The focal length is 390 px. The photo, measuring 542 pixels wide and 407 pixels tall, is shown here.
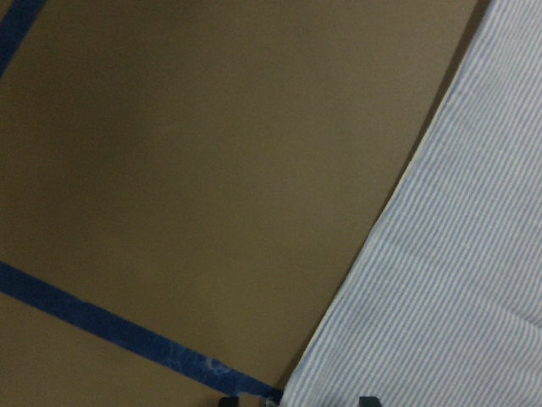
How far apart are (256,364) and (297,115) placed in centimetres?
10.0

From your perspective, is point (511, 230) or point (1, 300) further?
point (511, 230)

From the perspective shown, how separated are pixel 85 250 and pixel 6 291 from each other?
3.1cm

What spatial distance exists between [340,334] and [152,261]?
0.259ft

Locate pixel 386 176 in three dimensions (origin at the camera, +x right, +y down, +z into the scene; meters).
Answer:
(0.048, -0.012, 0.163)

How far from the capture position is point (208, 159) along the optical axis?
0.153m

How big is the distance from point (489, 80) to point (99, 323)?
0.608ft

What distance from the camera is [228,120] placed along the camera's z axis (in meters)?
0.154

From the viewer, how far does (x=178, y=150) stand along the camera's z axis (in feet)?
0.498

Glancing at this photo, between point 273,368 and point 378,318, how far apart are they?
0.153 feet

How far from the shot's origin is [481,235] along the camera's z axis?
166mm

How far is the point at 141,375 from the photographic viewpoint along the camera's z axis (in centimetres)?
14.9

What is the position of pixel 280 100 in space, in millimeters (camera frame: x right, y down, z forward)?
(4, -42, 157)

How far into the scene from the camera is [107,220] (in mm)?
148

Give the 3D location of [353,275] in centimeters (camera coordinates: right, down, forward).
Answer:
(3.3, 2.8, 15.8)

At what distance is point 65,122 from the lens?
147mm

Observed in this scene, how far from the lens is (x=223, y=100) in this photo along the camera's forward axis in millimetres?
154

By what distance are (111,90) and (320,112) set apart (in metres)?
0.081

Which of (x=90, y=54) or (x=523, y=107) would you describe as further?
(x=523, y=107)

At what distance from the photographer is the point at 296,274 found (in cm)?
15.7
